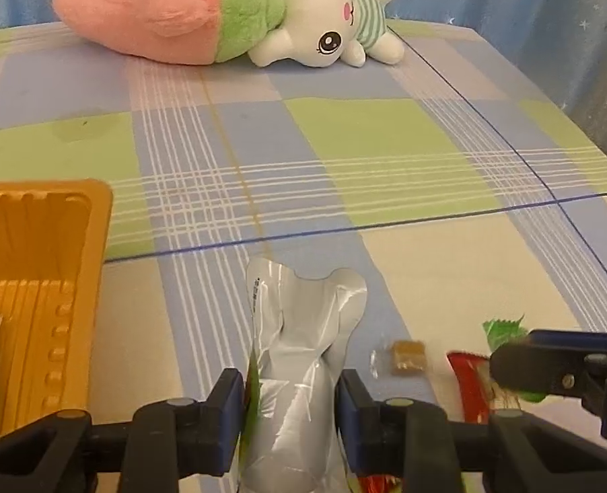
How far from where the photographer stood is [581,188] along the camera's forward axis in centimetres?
46.9

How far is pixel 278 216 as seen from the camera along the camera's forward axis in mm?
370

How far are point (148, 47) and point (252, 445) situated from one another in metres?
0.45

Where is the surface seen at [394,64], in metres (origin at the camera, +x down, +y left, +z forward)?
(-0.222, -0.111, 0.578)

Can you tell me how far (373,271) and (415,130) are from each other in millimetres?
196

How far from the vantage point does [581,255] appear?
0.40 meters

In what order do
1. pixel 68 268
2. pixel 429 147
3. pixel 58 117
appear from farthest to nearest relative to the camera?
pixel 429 147 > pixel 58 117 > pixel 68 268

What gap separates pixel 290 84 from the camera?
0.51m

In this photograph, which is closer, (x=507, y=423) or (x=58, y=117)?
(x=507, y=423)

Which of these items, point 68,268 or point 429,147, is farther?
point 429,147

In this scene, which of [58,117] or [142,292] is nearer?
[142,292]

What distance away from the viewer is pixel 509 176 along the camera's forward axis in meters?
0.46

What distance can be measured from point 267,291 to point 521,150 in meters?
0.43

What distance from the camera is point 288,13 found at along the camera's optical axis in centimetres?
48.3

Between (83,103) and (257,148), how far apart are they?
7.07 inches

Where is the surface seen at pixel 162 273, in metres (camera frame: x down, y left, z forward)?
(0.017, 0.092, 0.318)

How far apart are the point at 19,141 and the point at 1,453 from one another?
387mm

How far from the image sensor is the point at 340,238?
36.6cm

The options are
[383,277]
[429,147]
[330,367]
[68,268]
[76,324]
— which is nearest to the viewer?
[330,367]

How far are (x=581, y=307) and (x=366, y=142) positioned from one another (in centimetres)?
24.0

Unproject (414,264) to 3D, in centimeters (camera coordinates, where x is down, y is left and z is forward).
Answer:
(1.3, -8.1, 36.0)

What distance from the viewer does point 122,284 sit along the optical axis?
30.8cm

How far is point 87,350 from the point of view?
8.04 inches
